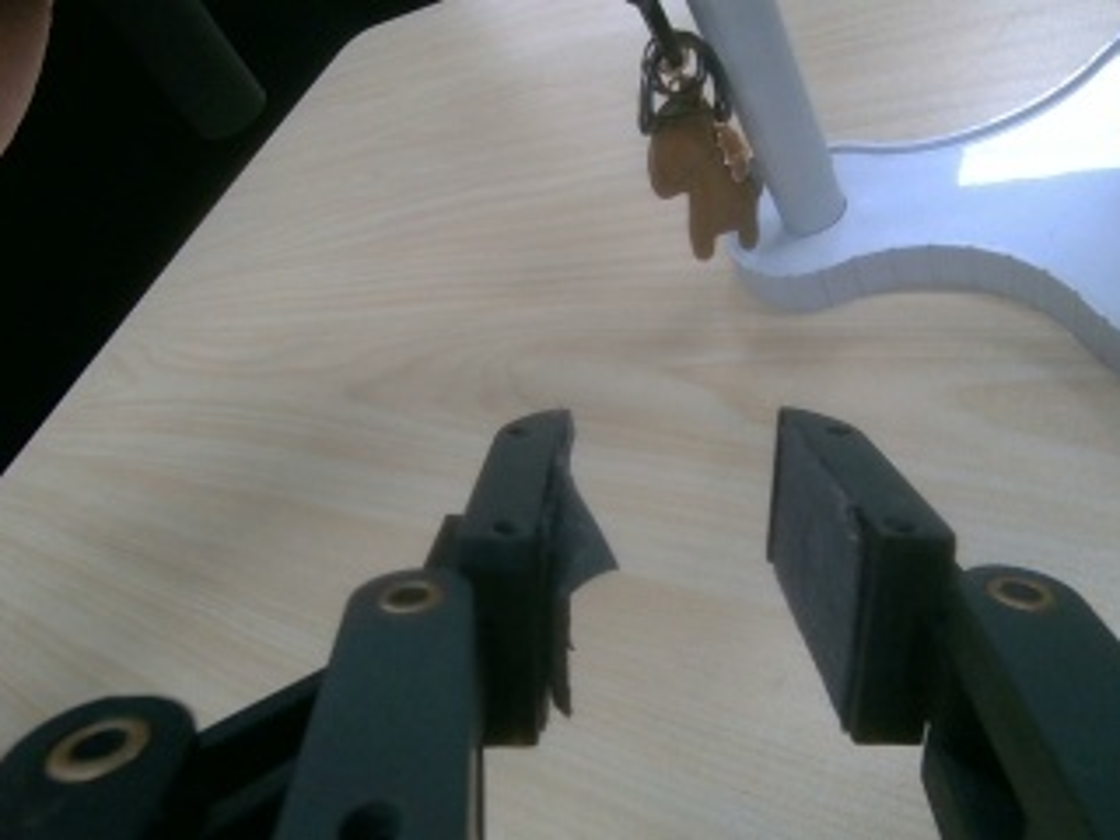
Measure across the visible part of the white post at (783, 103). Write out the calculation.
Physical size ~ 1.8 cm
Edges: (742, 121), (806, 94)
Size in pixels = sqrt((806 - 742)**2 + (121 - 94)**2) = 69 px
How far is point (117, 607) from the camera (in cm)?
32.2
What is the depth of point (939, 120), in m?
0.249
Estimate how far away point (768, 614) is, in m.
0.185
